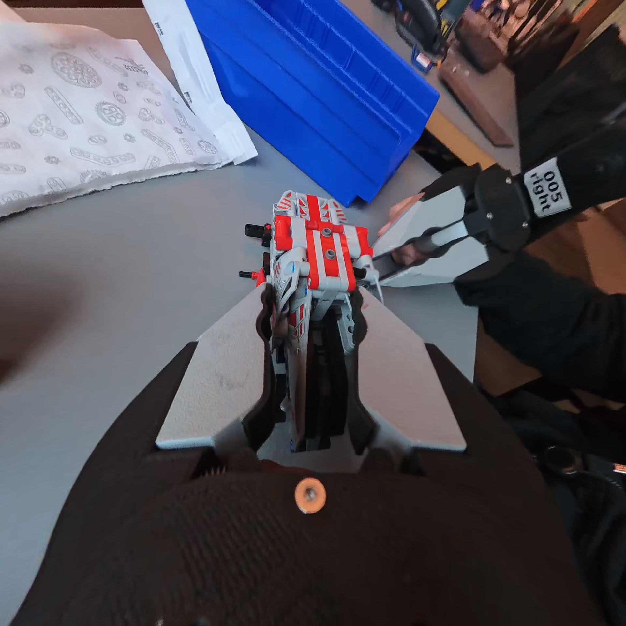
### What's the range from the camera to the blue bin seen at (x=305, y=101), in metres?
approx. 0.264m

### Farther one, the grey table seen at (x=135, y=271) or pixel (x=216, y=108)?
pixel (x=216, y=108)

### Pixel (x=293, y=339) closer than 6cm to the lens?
no

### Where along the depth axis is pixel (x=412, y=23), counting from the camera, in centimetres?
approx. 60.7cm

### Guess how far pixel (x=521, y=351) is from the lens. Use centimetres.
approx. 38.2cm

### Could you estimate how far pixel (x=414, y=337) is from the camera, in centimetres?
approx. 9.5cm

